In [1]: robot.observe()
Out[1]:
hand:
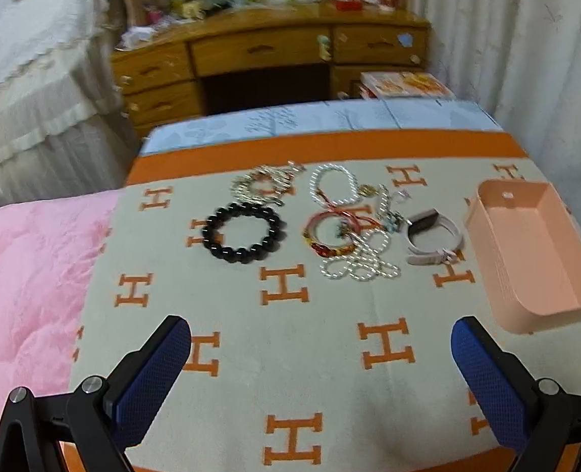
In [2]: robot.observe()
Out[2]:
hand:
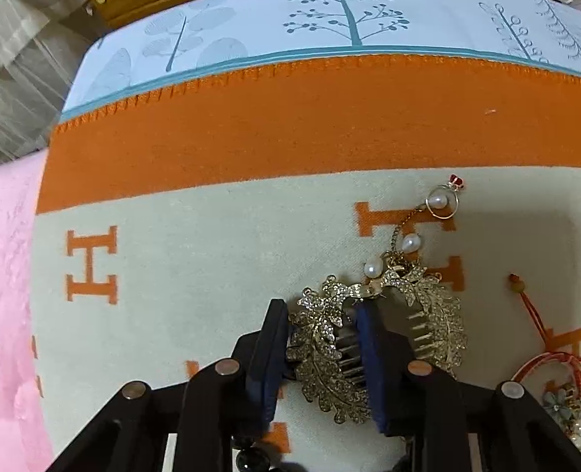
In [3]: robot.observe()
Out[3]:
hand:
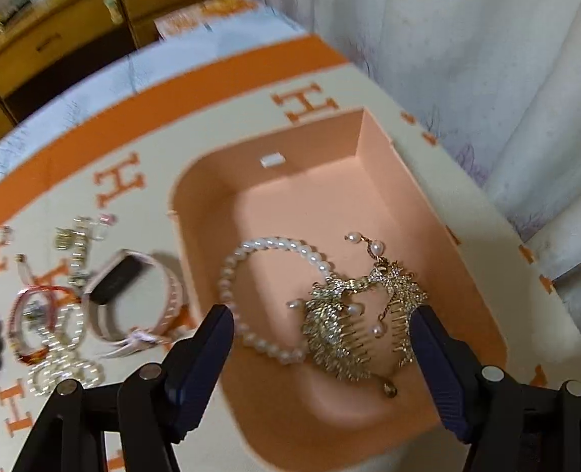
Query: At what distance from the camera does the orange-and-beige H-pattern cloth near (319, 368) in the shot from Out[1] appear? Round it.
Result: about 25cm
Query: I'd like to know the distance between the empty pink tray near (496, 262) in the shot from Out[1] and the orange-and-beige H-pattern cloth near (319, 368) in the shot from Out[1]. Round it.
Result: about 19cm
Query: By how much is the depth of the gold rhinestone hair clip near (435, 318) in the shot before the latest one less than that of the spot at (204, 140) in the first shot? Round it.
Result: 38cm
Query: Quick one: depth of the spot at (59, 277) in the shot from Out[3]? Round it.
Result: about 19cm
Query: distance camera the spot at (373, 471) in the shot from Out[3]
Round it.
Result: about 13cm
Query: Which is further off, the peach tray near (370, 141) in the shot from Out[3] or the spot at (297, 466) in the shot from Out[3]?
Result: the peach tray near (370, 141) in the shot from Out[3]
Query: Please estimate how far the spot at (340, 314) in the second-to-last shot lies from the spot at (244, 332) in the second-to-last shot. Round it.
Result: about 4cm
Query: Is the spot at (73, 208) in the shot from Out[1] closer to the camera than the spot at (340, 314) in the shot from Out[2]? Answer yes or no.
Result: no
